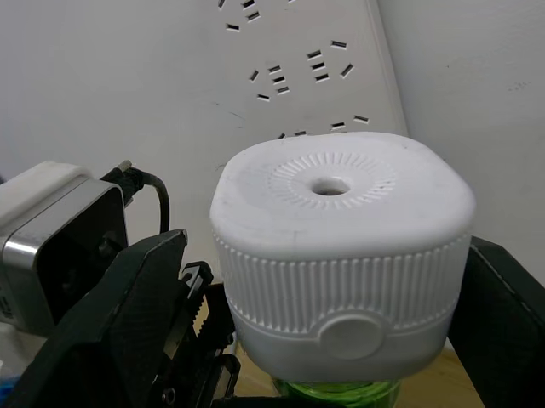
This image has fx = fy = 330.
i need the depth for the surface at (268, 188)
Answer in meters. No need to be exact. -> 0.08 meters
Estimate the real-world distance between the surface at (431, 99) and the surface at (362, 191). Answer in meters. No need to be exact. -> 0.15 meters
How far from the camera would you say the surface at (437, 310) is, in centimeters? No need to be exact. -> 7 centimeters
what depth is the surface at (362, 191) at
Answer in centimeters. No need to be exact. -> 7 centimeters
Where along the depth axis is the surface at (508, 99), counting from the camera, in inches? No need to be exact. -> 7 inches
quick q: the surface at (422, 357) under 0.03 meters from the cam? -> No
